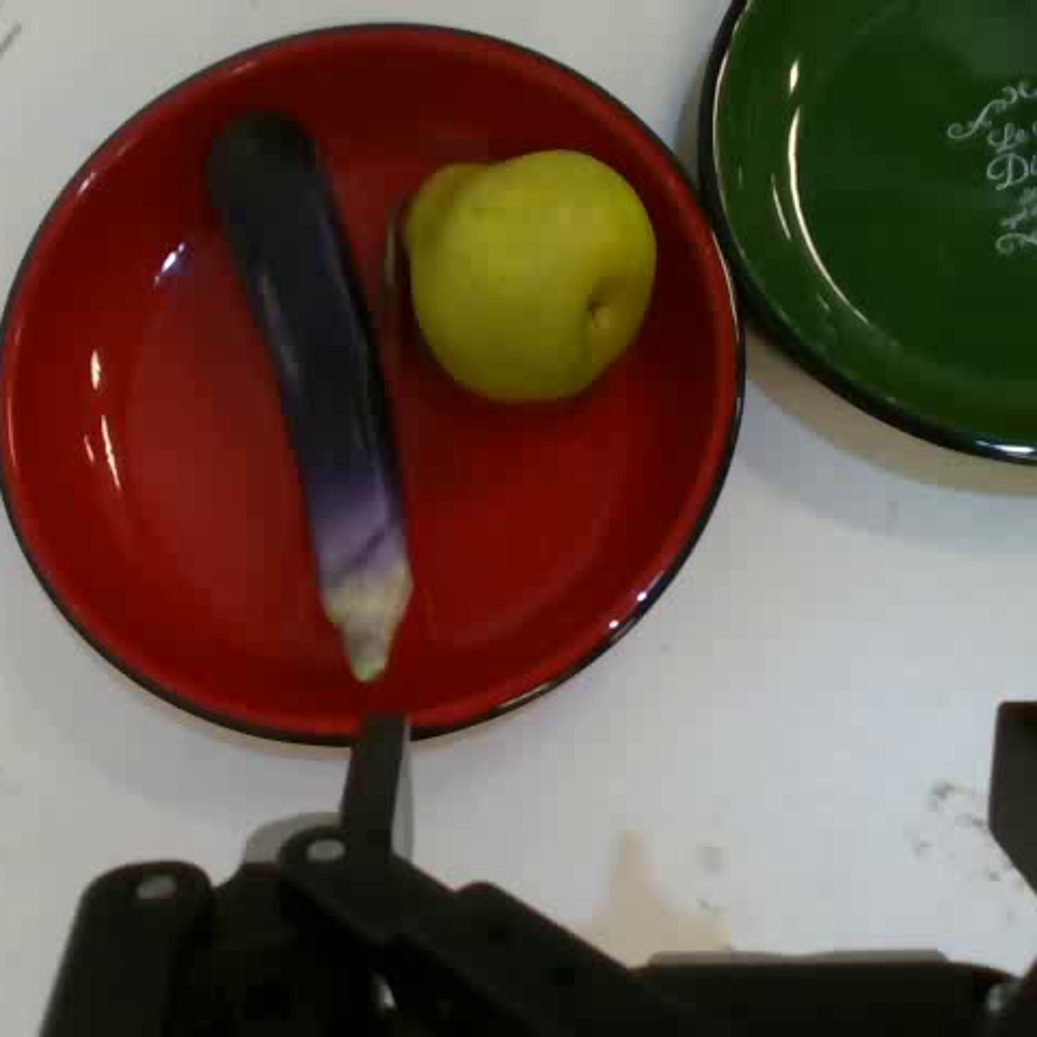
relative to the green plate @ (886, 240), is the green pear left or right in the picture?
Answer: left
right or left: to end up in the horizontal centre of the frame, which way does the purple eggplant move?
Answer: right
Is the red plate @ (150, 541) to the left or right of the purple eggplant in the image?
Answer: left
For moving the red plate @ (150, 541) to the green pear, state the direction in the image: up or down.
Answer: up
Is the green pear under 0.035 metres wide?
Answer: no
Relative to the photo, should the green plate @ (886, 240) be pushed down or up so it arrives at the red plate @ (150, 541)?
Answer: down
